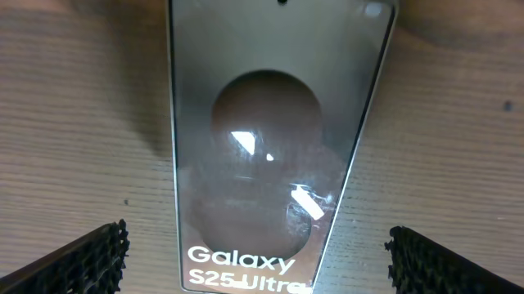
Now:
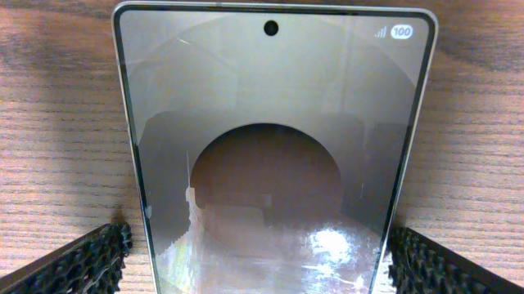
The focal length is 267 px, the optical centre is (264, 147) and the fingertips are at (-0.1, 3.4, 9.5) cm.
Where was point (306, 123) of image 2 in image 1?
[299, 71]
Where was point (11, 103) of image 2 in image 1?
[75, 42]
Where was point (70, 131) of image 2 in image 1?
[119, 67]
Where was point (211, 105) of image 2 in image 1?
[233, 55]
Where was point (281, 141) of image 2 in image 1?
[280, 83]
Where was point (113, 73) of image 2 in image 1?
[160, 23]
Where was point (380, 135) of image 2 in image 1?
[352, 81]
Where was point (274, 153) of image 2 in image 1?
[274, 93]
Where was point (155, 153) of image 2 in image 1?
[188, 89]
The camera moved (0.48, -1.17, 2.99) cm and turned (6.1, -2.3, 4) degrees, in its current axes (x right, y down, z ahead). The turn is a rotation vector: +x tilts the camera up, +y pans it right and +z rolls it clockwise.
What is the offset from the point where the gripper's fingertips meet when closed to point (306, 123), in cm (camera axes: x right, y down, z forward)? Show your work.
Same point in image 1: (299, 71)
Lens distortion: small, but there's too little parallax to triangulate reliably
Depth by eye ≈ 7.8 cm
Right of the camera = (x - centre x) · depth / focal length = (306 - 264) · 7.8 / 267 = 1.2 cm
Down from the camera = (y - centre y) · depth / focal length = (123 - 147) · 7.8 / 267 = -0.7 cm
From the fingertips = (right, down, depth) - fingertips = (1.2, -0.7, 7.8) - (-0.1, 3.4, 9.5) = (1.3, -4.1, -1.7) cm
Would closing now pinch that exact spot? no
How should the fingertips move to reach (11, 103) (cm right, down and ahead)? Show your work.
Same point in image 1: (75, 42)
Lens distortion: small
Without the rotation = (75, 42) rotated by (-6.1, 2.3, -4) degrees = (91, 88)
Shift in x = 91 - 11 = 80 px
Pixels from centre = 91 - 264 = -173 px
Depth = (focal length · move right - pixels from centre · move ahead) / shift = (267 · 0.48 - (-173) · 2.99) / 80 = (128.16 - (-517.27)) / 80 = 645.43 / 80 = 8.1 cm
Right of the camera = (x - centre x) · depth / focal length = (11 - 264) · 8.1 / 267 = -7.7 cm
Down from the camera = (y - centre y) · depth / focal length = (103 - 147) · 8.1 / 267 = -1.3 cm
From the fingertips = (right, down, depth) - fingertips = (-7.7, -1.3, 8.1) - (-0.1, 3.4, 9.5) = (-7.6, -4.7, -1.4) cm
Would closing now pinch that exact spot? no
